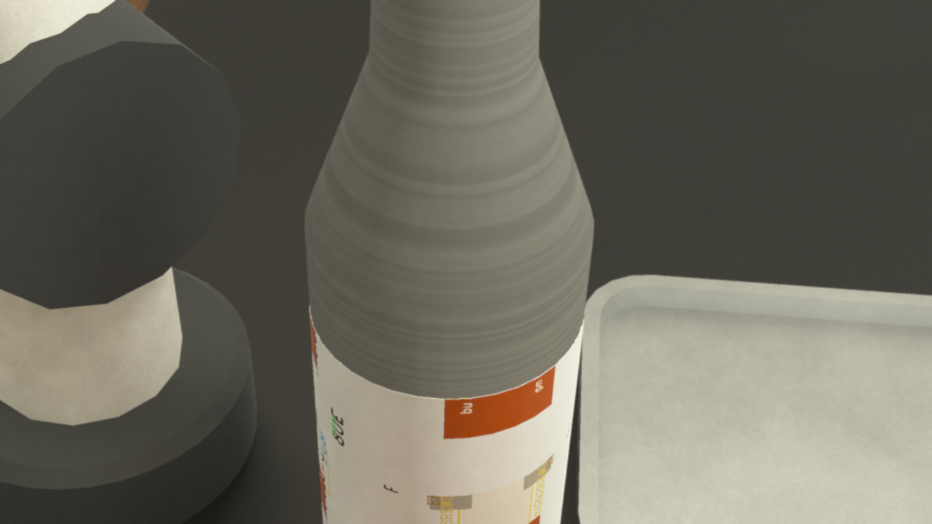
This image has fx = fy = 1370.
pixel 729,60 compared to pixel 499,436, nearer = pixel 499,436
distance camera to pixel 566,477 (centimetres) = 41.0
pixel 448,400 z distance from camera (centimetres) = 27.6
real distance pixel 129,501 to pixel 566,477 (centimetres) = 12.8
